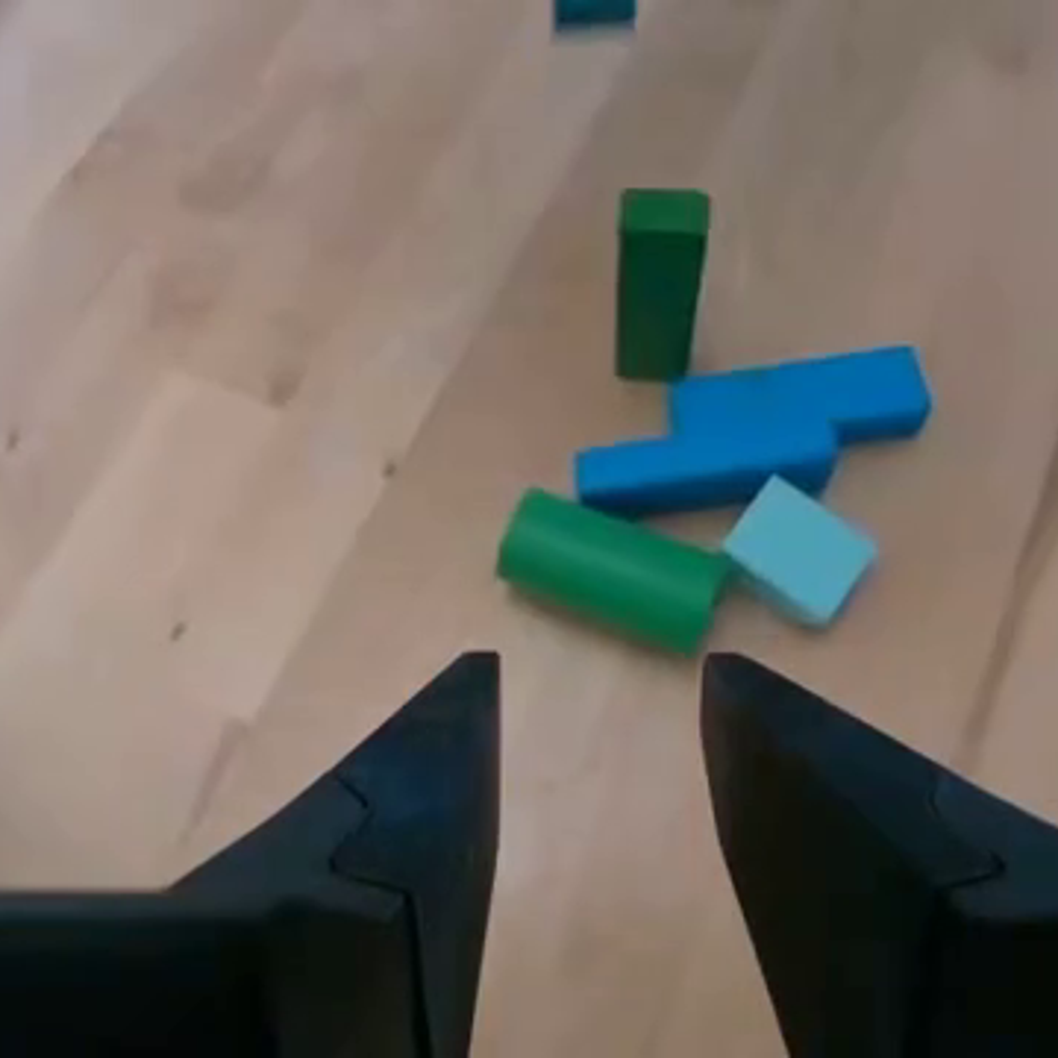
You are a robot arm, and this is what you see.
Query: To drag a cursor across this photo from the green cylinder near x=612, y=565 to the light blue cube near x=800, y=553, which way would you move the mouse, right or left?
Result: right
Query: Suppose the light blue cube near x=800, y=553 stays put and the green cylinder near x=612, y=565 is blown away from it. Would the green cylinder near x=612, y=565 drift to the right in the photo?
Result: no
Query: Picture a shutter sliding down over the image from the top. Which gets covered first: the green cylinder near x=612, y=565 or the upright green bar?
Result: the upright green bar
